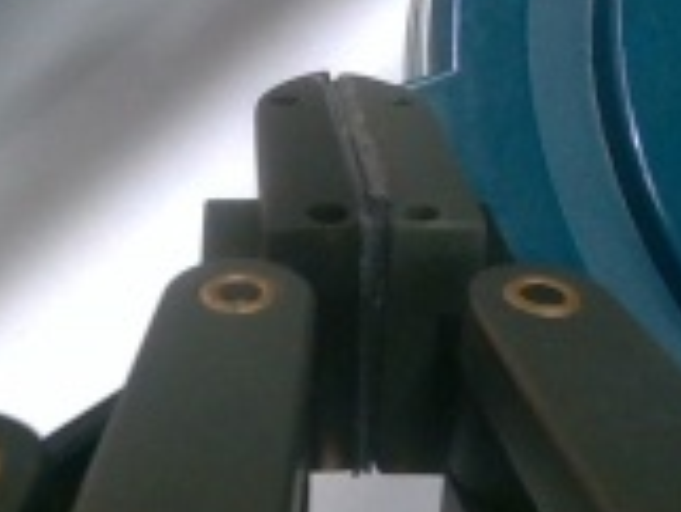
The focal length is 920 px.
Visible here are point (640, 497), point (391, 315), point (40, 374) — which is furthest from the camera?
point (40, 374)

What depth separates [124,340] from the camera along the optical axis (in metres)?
0.153

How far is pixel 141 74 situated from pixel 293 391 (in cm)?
11.3

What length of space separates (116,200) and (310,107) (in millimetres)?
64

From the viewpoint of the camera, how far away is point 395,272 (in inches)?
3.29

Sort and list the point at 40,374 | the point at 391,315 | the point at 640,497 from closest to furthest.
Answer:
1. the point at 640,497
2. the point at 391,315
3. the point at 40,374

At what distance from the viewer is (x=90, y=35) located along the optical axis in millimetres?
165

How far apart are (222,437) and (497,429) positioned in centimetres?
2.4

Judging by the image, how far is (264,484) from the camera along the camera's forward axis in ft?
0.192

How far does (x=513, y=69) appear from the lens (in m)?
0.103

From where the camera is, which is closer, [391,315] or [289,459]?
[289,459]

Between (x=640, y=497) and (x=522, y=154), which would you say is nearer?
(x=640, y=497)

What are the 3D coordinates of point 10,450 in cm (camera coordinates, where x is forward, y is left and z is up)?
(6.2, 2.3, -1.3)

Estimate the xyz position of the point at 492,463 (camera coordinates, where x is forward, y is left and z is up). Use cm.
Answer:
(7.9, -1.2, -1.7)

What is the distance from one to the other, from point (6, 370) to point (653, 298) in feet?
0.329

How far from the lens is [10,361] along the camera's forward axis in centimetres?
14.8

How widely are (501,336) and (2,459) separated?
0.125 feet

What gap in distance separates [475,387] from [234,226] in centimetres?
3.0

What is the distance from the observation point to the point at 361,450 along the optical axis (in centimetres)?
8.9

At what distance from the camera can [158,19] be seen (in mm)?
169

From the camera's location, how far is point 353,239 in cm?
8.4

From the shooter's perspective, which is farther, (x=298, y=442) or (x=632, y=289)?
(x=632, y=289)

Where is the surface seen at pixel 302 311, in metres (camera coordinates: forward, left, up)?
(0.076, 0.003, -0.004)
